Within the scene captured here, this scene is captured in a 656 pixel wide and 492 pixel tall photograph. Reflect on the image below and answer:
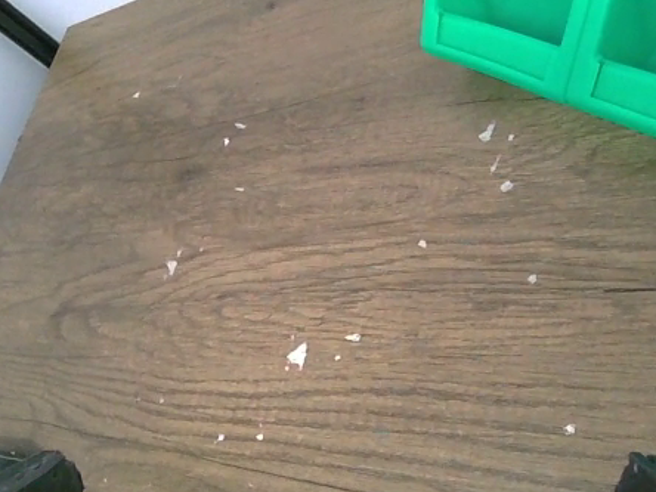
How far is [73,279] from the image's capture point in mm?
557

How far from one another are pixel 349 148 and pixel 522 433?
24.5 centimetres

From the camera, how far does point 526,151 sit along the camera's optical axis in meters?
0.365

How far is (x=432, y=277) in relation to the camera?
0.361m

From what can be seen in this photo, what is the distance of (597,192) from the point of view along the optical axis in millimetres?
330

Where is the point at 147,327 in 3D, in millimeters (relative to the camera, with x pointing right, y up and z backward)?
(-149, -67, -474)

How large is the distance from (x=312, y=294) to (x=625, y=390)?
0.205 m

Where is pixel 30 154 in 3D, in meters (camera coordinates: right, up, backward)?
(-0.363, 0.111, -0.715)

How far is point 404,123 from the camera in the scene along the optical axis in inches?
16.84

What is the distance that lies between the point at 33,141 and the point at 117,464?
0.468m

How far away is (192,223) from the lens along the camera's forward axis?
50.1 cm

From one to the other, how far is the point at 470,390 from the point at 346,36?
1.075 ft

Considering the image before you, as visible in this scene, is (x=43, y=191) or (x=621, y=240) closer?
(x=621, y=240)

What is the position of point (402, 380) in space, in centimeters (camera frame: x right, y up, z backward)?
(4.5, -8.1, -34.0)

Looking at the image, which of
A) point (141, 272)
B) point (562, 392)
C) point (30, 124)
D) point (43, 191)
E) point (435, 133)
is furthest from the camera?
point (30, 124)

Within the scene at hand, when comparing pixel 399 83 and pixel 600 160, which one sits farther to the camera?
pixel 399 83

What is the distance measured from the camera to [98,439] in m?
0.447

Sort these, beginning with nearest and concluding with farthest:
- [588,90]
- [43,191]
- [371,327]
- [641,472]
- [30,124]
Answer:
1. [641,472]
2. [588,90]
3. [371,327]
4. [43,191]
5. [30,124]

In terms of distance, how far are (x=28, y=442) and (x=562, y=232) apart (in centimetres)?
45.8

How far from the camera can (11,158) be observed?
73.9 cm

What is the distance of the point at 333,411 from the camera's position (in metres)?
0.354

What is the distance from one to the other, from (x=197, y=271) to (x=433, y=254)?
0.204 metres

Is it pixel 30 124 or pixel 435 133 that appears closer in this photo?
pixel 435 133
